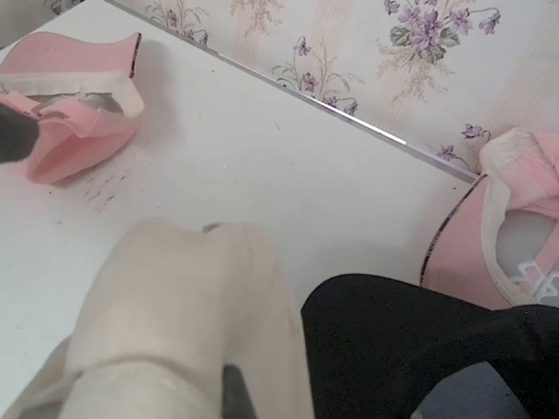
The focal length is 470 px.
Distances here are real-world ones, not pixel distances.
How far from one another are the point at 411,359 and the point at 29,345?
29.7 centimetres

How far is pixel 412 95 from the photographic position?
0.579 metres

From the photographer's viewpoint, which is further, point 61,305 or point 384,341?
point 61,305

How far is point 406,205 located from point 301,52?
224mm

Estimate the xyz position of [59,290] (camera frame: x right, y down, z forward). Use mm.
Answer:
(-200, 68, 416)

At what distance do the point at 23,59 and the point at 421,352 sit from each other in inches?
20.07

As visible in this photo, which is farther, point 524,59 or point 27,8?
point 27,8

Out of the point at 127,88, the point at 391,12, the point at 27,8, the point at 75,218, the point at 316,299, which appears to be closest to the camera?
the point at 316,299

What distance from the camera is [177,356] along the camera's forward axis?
84mm

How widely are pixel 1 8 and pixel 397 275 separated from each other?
643 mm

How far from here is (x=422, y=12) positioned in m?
0.513

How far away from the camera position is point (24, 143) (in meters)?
0.122

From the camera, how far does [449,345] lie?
14.47 inches

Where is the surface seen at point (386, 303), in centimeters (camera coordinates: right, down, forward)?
(7.5, 6.1, 38.2)

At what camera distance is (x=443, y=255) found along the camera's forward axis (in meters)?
0.447

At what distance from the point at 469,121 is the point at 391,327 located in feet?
0.944

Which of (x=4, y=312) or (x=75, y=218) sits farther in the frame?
(x=75, y=218)

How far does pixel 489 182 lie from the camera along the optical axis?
488 mm

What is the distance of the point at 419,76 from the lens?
56.0cm

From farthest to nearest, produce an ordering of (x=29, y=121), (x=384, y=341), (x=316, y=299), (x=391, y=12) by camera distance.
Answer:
1. (x=391, y=12)
2. (x=316, y=299)
3. (x=384, y=341)
4. (x=29, y=121)

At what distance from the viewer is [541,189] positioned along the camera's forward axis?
1.705ft

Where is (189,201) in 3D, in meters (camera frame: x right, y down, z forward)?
(-0.096, -0.009, 0.492)

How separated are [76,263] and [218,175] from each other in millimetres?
171
